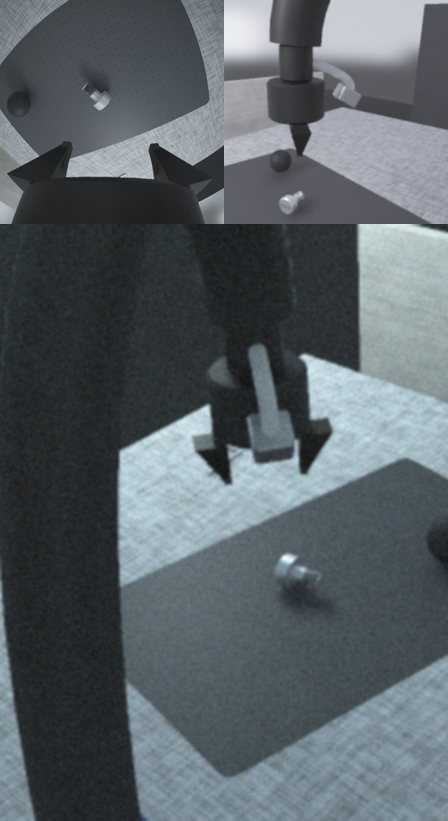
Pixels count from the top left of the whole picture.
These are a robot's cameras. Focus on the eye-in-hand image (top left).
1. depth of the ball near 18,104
175 mm
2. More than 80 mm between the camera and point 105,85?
yes
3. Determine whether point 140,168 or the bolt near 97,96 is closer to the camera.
the bolt near 97,96
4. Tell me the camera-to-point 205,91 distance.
199 mm
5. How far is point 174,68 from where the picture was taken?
184 mm
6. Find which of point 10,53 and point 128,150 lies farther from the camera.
point 128,150
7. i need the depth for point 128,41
168 mm
